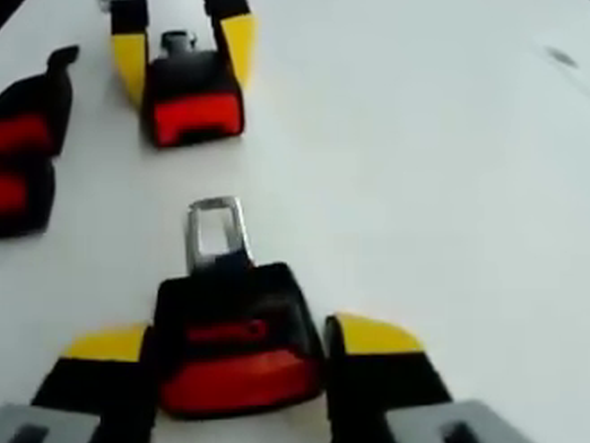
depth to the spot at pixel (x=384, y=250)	15.9 cm.
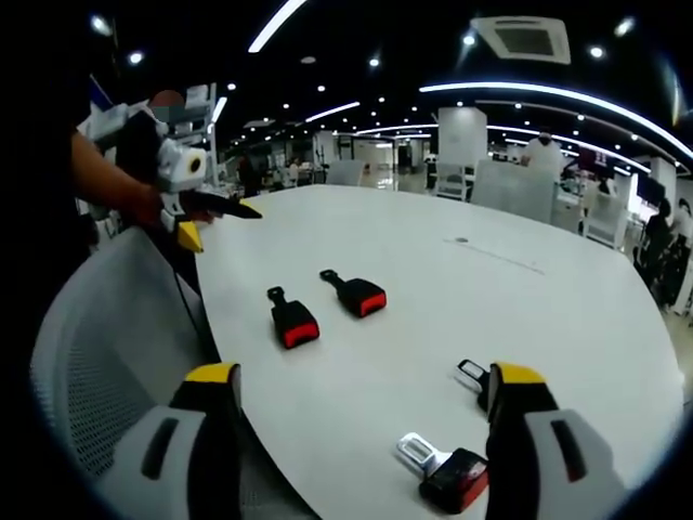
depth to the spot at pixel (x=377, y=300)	32.0 cm.
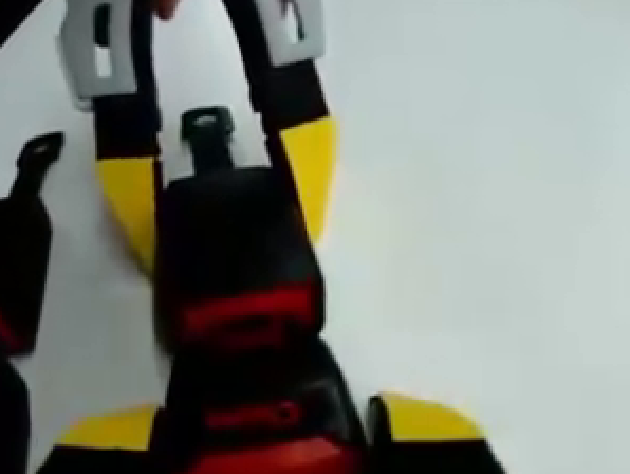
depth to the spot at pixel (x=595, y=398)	12.8 cm.
